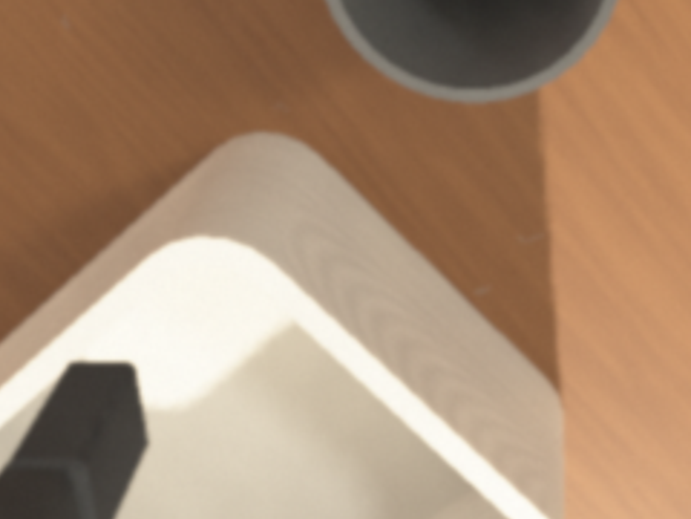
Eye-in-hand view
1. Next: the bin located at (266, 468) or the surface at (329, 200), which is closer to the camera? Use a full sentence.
In the depth comparison of the bin located at (266, 468) and the surface at (329, 200), the closer one is the surface at (329, 200).
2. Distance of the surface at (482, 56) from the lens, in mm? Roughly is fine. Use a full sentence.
The range from the camera to the surface at (482, 56) is 331mm.
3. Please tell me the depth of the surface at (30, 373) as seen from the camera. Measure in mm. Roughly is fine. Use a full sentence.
The camera's distance to the surface at (30, 373) comes out to 379mm.
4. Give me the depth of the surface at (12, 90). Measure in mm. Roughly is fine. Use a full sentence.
In this image, the depth of the surface at (12, 90) is roughly 426mm.
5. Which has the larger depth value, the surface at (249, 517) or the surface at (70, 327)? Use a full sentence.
Between the surface at (249, 517) and the surface at (70, 327), the more distant from the lens is the surface at (249, 517).
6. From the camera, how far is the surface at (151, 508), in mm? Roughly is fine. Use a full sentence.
From the viewpoint of this photo, the surface at (151, 508) is 489mm away.
